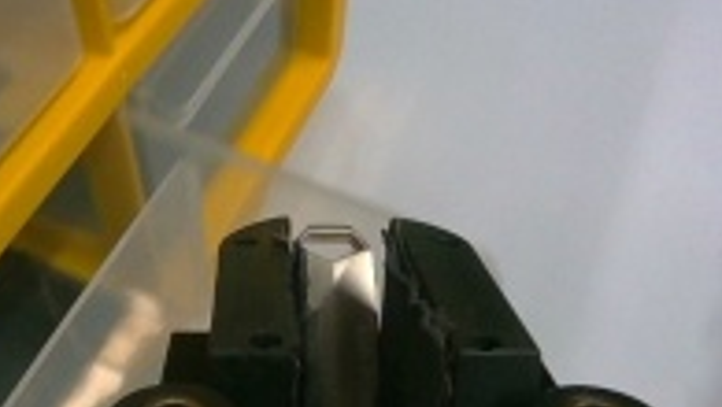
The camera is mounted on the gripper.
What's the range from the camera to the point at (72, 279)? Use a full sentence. The camera is separated from the point at (72, 279) by 25.6 cm.
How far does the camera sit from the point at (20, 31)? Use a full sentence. By my estimate, the point at (20, 31) is 15.4 cm from the camera.
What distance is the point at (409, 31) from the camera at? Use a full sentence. The camera depth at the point at (409, 31) is 37.4 cm.
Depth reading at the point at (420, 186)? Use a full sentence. The point at (420, 186) lies at roughly 31.9 cm from the camera.
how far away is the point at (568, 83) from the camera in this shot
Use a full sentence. The point at (568, 83) appears at a camera distance of 36.2 cm.
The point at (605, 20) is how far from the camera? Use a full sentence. The depth of the point at (605, 20) is 38.9 cm.
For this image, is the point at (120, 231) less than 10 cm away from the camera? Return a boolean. false
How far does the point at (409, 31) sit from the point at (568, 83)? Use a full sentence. Going straight from the point at (568, 83) to the point at (409, 31) covers 7.3 cm.
